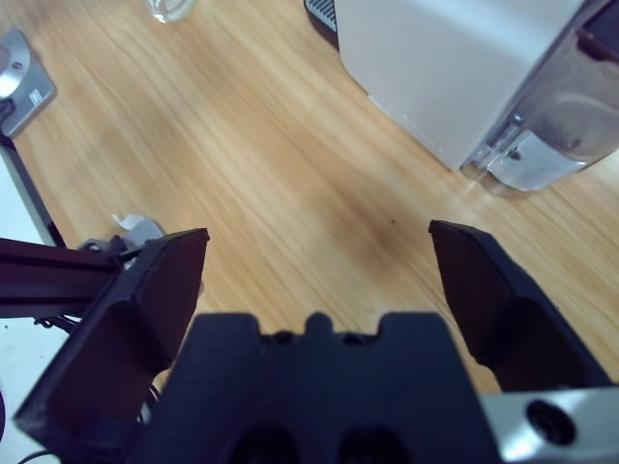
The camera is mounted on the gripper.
[request] Which has the larger depth value, the point at (429, 58) or the point at (385, 154)?
[reply] The point at (385, 154).
[request] How much more distant from the viewpoint is the point at (130, 254) than the point at (479, 129)?
[reply] Roughly 7 centimeters.
[request] Hey, which is nearer the camera, the point at (39, 110) or the point at (62, 303)?
[reply] The point at (62, 303).
[request] Tell me how far into the scene the point at (84, 28) sits, measured from the camera.
[reply] Roughly 41 centimeters.
